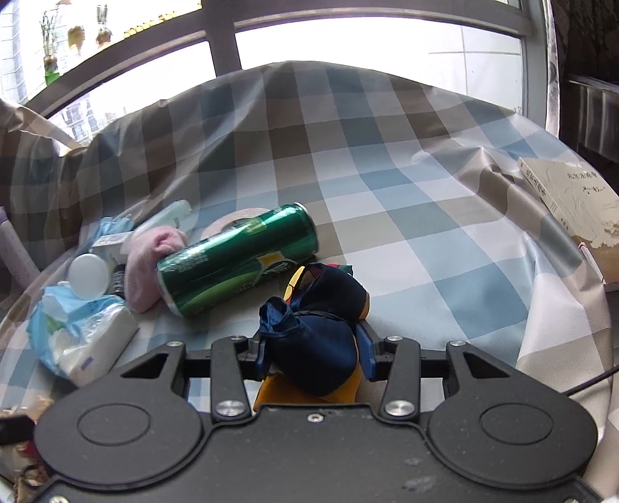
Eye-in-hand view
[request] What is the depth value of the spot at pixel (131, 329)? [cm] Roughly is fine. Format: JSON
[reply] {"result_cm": 22}
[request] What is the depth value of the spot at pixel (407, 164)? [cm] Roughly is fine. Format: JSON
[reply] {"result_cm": 42}
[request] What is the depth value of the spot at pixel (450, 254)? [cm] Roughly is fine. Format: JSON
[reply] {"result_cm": 24}
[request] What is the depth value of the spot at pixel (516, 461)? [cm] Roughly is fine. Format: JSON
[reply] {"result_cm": 4}
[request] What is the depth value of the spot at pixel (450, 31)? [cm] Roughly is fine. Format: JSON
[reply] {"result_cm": 69}
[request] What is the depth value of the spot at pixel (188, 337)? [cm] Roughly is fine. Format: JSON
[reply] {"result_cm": 21}
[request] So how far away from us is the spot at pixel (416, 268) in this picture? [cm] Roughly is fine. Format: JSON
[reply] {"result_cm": 23}
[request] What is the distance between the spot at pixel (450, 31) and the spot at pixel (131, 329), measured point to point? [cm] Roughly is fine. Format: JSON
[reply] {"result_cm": 115}
